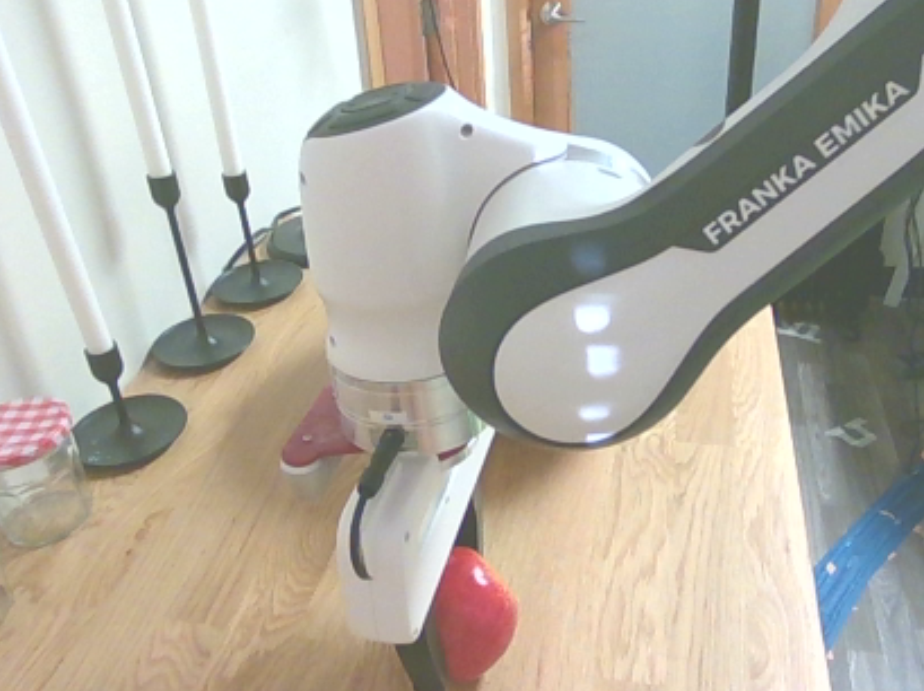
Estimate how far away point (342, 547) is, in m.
0.427
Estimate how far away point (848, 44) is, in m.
0.303
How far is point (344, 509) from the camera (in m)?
0.432
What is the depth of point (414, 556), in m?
0.437
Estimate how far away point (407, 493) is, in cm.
43.6
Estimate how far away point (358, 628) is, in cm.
44.1
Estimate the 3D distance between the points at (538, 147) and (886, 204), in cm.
15.4
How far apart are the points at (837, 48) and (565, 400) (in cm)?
15.5
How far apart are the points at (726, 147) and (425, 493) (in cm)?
23.3
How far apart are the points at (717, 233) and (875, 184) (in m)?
0.057
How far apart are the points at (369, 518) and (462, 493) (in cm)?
11.1
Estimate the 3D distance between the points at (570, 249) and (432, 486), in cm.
19.0
